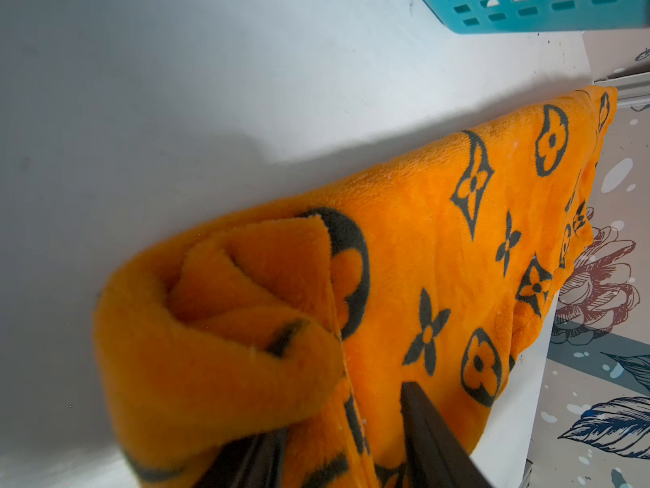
[request] Camera view: the bright orange plush pillowcase at 445,253 left or right of the gripper?
[reply] right
[request] In the direction the gripper is pointing, how far off is the bright orange plush pillowcase at 445,253?
[reply] 8.0 centimetres
[request] The bright orange plush pillowcase at 445,253: how far above or below the gripper axis, as the wrist camera sees it?
[reply] 0.7 centimetres up
